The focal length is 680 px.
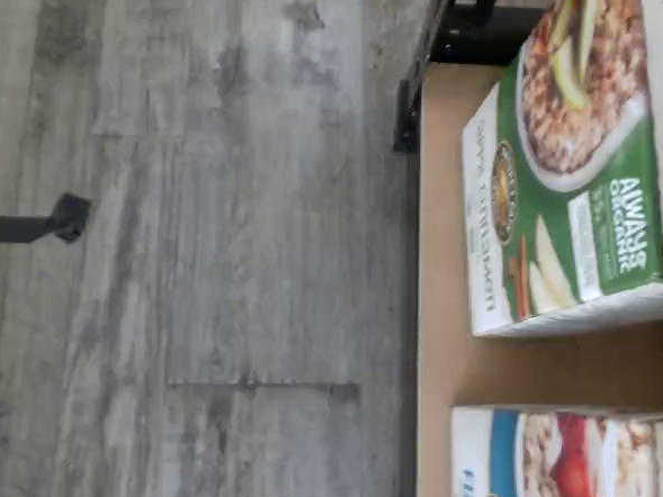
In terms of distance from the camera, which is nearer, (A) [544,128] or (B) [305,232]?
(A) [544,128]

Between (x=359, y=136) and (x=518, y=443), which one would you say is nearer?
(x=518, y=443)

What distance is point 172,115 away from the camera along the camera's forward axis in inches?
19.95

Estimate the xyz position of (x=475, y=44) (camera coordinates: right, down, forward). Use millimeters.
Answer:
(87, -122, 409)

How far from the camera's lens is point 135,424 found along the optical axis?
0.454 m

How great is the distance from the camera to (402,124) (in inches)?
18.52

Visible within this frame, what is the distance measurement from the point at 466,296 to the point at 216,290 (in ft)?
0.584

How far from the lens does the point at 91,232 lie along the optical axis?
485 millimetres

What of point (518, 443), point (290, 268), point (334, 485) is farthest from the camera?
point (290, 268)

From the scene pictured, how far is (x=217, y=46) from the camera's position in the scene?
0.520 m

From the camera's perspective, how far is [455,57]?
0.429 metres

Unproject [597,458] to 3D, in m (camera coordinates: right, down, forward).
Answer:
(0.083, 0.066, 0.212)

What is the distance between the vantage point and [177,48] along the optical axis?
1.703ft

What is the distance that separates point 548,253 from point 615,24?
90 mm

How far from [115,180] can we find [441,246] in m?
0.244

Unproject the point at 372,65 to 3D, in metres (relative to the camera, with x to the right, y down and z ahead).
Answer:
(0.031, -0.139, 0.519)

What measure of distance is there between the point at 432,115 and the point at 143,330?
0.242 metres

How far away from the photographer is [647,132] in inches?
8.09

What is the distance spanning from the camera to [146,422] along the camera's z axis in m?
0.455

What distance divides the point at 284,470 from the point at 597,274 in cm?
28.7

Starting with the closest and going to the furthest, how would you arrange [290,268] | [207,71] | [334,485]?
[334,485] < [290,268] < [207,71]

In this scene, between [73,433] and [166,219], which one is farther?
[166,219]

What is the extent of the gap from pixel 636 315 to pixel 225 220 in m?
0.302
